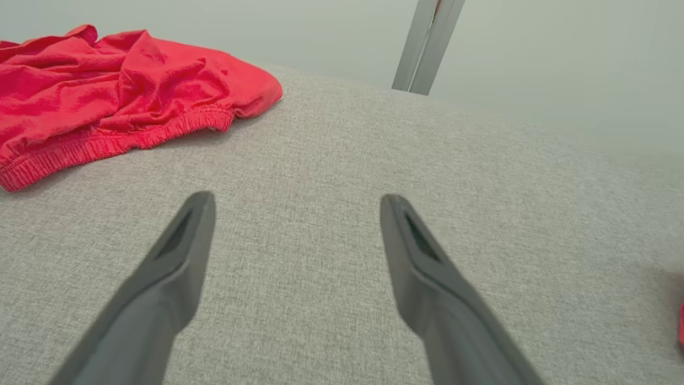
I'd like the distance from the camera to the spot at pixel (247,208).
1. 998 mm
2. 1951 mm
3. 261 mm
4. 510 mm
3

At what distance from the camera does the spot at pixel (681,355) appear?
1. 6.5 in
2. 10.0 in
2

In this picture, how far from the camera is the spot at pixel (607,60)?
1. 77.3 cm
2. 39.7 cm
1

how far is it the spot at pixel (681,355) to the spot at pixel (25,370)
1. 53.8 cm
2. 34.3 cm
2

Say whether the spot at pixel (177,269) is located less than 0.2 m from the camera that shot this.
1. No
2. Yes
2

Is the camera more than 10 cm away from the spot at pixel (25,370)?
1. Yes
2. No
1

